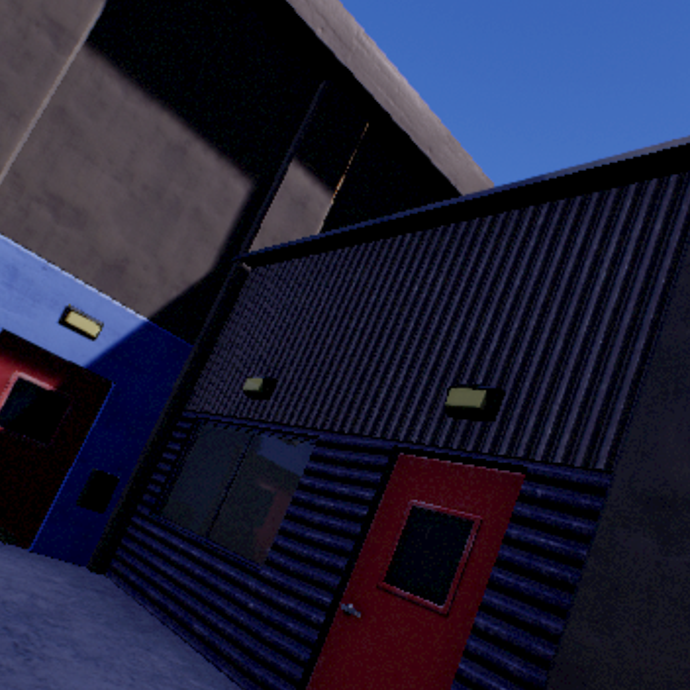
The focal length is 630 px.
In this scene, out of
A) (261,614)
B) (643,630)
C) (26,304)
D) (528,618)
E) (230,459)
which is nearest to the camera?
(643,630)

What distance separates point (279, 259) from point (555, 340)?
5.37m

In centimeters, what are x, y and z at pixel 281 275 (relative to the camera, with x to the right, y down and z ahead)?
(-86, -91, 926)

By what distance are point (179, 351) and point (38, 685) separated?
619cm

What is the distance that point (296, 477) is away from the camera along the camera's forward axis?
263 inches

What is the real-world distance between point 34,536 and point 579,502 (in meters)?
7.44

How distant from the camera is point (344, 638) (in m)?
4.95

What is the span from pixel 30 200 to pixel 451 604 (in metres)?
7.34

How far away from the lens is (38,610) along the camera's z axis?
557 centimetres

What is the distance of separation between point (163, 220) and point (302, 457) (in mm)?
4604

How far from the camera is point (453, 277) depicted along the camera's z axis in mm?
6246

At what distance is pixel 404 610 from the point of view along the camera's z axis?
15.2 ft

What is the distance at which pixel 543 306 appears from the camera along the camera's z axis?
5.13 m

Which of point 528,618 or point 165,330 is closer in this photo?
point 528,618

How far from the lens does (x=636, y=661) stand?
2.96 meters

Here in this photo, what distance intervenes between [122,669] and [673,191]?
221 inches

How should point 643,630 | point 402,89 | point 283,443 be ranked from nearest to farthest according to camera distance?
point 643,630, point 283,443, point 402,89

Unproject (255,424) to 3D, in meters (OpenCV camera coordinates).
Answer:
(-1.06, 1.01, 7.66)

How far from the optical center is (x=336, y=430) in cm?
638

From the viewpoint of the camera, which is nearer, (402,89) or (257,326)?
(257,326)

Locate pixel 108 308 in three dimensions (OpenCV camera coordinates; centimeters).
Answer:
(-321, -41, 912)

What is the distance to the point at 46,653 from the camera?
447cm

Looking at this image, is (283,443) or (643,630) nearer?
(643,630)
